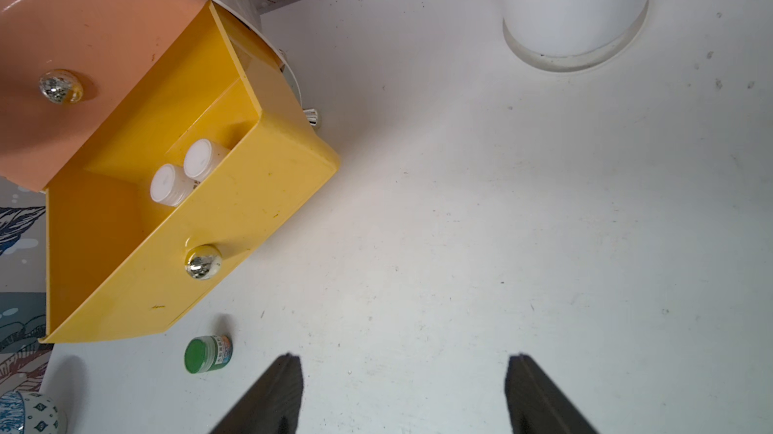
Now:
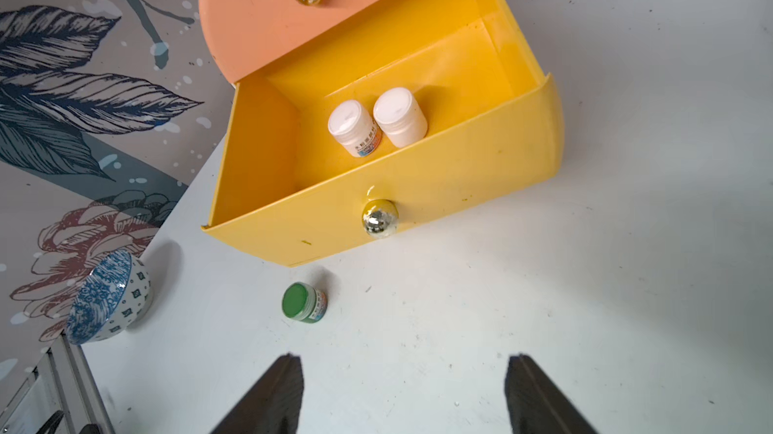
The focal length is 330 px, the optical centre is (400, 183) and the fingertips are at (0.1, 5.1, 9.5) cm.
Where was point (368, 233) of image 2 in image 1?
[198, 279]
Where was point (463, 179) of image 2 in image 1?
[259, 203]
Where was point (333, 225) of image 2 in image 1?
[171, 282]
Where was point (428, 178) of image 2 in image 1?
[223, 215]
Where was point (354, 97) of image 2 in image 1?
[170, 159]
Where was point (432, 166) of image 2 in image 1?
[218, 206]
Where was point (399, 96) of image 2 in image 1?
[201, 147]
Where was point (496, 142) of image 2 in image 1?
[260, 168]
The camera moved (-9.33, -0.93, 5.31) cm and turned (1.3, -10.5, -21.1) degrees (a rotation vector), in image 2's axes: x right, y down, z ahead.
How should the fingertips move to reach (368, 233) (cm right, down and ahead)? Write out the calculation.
Same point in image 1: (198, 279)
Lens distortion: small
With the camera's turn undone = (198, 279) rotated by (-1.3, 10.5, 21.1) degrees = (252, 216)
Disparity in x = 252 - 368 = -116 px
Pixels from centre = 252 - 400 = -148 px
Depth = (focal length · move right - pixels from centre · move ahead) / disparity = (330 · (-9.33) - (-148) · 5.31) / (-116) = (-3078.9 - (-785.88)) / (-116) = -2293.02 / (-116) = 19.8 cm
Right of the camera ≈ -1.9 cm
Down from the camera ≈ 2.8 cm
From the fingertips = (right, down, depth) - fingertips = (-1.9, 2.8, 19.8) - (0.1, 5.1, 9.5) = (-2.0, -2.3, 10.3) cm
Is that point where the fingertips would close? no
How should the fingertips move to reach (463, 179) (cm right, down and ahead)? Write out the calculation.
Same point in image 1: (259, 203)
Lens distortion: small
With the camera's turn undone = (259, 203) rotated by (-1.3, 10.5, 21.1) degrees = (326, 171)
Disparity in x = 326 - 463 = -137 px
Pixels from centre = 326 - 400 = -74 px
Depth = (focal length · move right - pixels from centre · move ahead) / disparity = (330 · (-9.33) - (-74) · 5.31) / (-137) = (-3078.9 - (-392.94)) / (-137) = -2685.96 / (-137) = 19.6 cm
Right of the camera = (x - centre x) · depth / focal length = (463 - 400) · 19.6 / 330 = 3.7 cm
Down from the camera = (y - centre y) · depth / focal length = (179 - 183) · 19.6 / 330 = -0.2 cm
From the fingertips = (right, down, depth) - fingertips = (3.7, -0.2, 19.6) - (0.1, 5.1, 9.5) = (3.6, -5.3, 10.1) cm
Is that point where the fingertips would close? no
